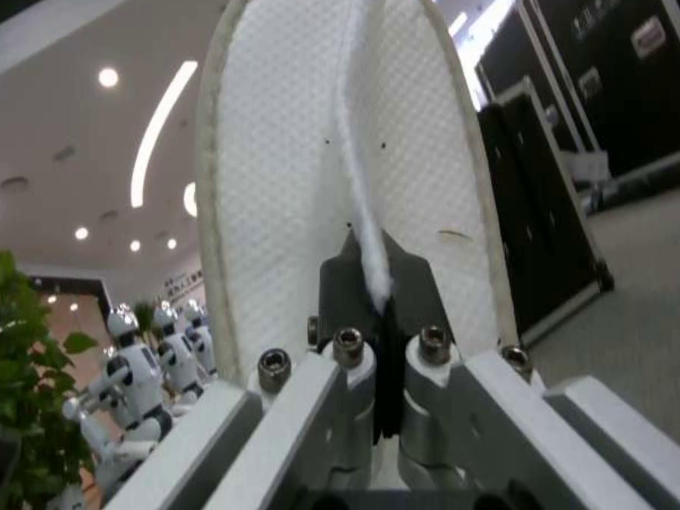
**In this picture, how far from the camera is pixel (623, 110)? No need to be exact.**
approx. 2.03 m

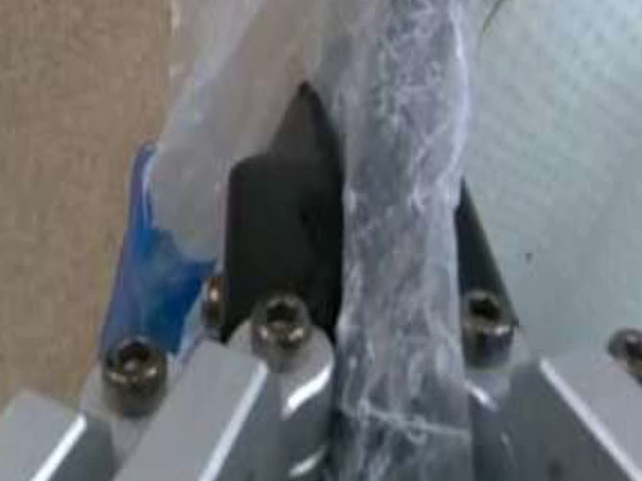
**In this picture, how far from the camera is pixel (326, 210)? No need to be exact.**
approx. 0.11 m

